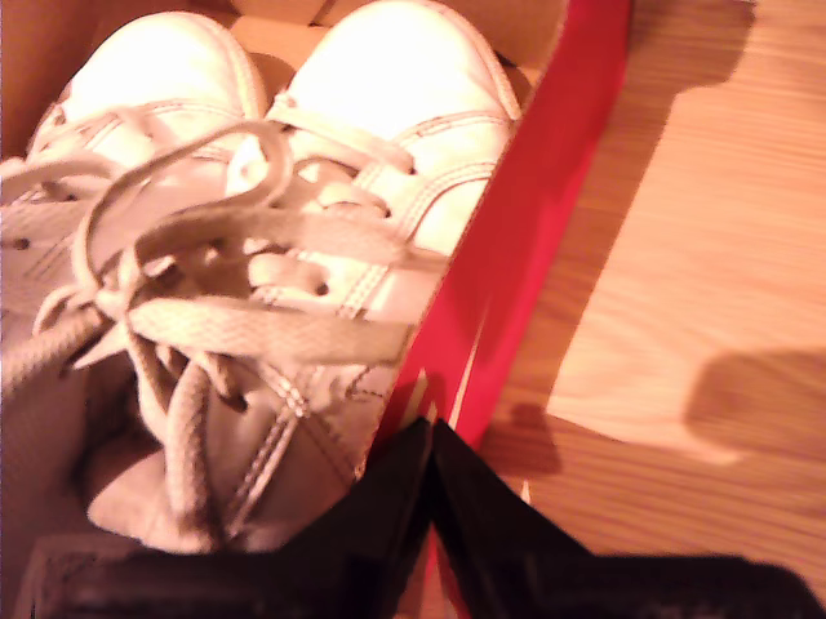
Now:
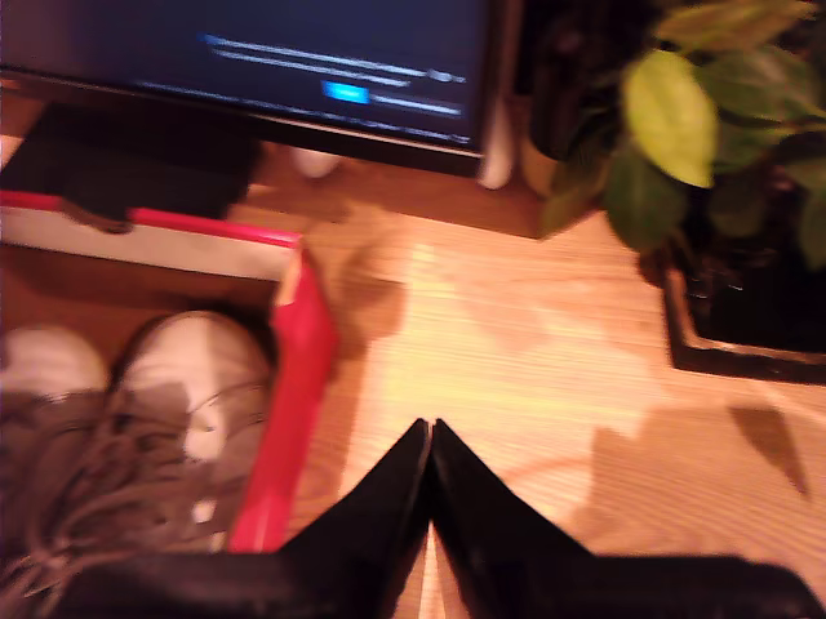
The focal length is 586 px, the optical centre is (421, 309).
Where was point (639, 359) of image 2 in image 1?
out of view
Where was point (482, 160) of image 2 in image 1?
out of view
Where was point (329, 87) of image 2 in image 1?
out of view
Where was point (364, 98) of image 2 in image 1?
out of view
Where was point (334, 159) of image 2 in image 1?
out of view
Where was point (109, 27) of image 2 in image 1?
out of view
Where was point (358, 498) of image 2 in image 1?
on the gripper
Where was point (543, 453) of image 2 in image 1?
out of view
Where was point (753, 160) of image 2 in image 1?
out of view
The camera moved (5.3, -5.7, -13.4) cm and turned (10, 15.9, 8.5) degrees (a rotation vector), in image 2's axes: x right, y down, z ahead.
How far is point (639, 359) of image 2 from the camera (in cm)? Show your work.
In image 1: out of view, so can't triangulate
Depth ≈ 36.0 cm
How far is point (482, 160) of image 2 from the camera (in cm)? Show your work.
In image 1: out of view, so can't triangulate
Depth ≈ 28.2 cm
